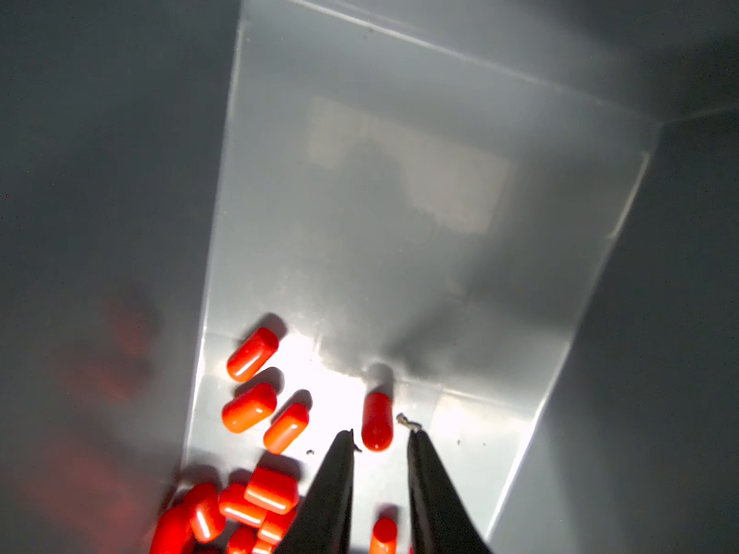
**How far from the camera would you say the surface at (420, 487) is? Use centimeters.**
7.4 centimeters

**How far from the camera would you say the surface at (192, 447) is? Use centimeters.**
12.4 centimeters

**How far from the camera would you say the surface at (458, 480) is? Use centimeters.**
7.2 centimeters

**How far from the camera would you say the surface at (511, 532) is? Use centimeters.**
12.1 centimeters

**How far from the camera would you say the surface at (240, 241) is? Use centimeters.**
10.4 centimeters

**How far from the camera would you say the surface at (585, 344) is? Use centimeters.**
10.4 centimeters

